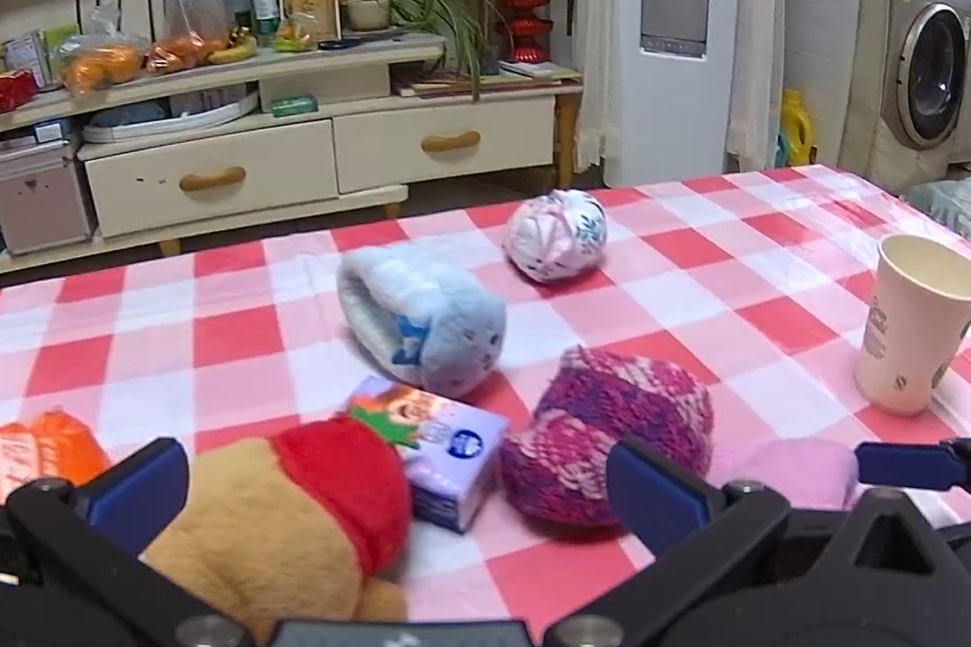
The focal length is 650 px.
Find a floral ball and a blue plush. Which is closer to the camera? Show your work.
Floral ball: at (556, 239), depth ≈ 37.4 cm
Blue plush: at (421, 313), depth ≈ 28.8 cm
Compare the depths: 28.8 < 37.4
Answer: blue plush
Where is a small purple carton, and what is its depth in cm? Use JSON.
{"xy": [449, 442], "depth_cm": 24.4}
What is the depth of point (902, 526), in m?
0.068
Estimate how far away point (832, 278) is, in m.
0.388
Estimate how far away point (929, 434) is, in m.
0.249
